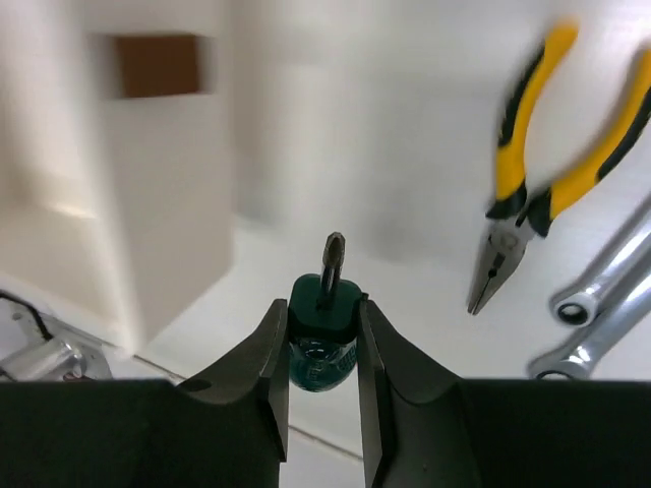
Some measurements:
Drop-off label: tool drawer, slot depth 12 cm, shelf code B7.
Along the viewing direction, how far away is the yellow-handled pliers at (578, 183), in cm? Round it. Number only.
=> 20
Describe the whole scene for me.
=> A dark two-fingered gripper holds an object with a dark green translucent handle and a metal tip above a white surface. A pair of pliers with yellow and black handles lies open on the right, next to some shiny metal tools. On the left is a pale box-like container with a brown rectangle on its side.
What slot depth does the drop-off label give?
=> 12 cm
At what distance from the camera does the screwdriver at (321, 351) appear, in cm? Round it. Number only.
=> 13
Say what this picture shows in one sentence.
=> A robot-style gripper is holding a green-handled object over a white surface with hand tools and a pale container around it.
Farther one, the surface at (437, 186) or the surface at (610, 50)?
=> surface at (437, 186)
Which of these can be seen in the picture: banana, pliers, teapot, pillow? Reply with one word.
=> Pliers
